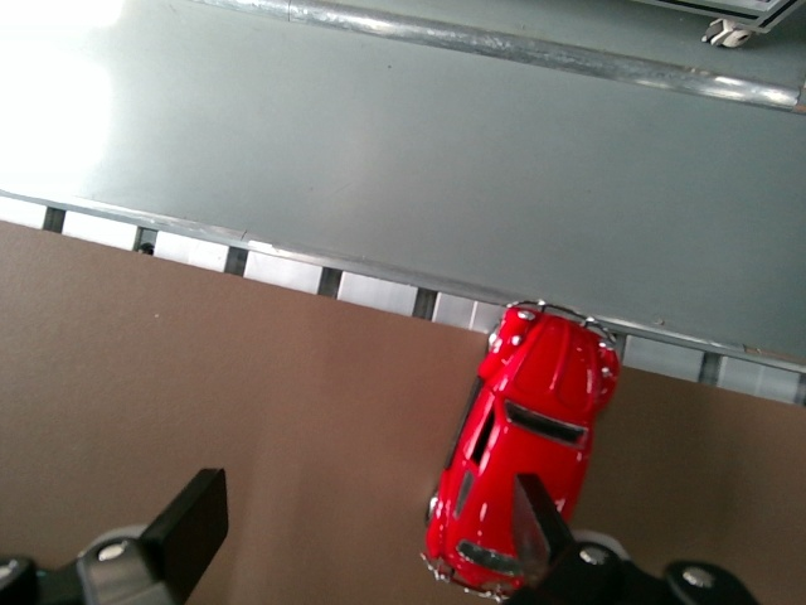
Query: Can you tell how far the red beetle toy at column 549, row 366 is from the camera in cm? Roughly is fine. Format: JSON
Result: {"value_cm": 17}
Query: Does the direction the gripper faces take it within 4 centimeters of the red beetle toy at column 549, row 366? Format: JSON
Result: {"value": false}
